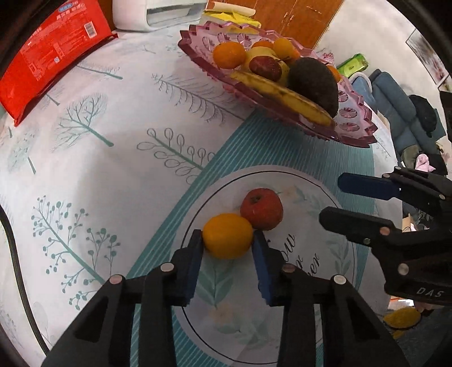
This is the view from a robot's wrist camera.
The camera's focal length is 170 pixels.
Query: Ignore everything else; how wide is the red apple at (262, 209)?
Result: 3.3 cm
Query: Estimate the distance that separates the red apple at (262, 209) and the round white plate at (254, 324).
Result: 9.7 cm
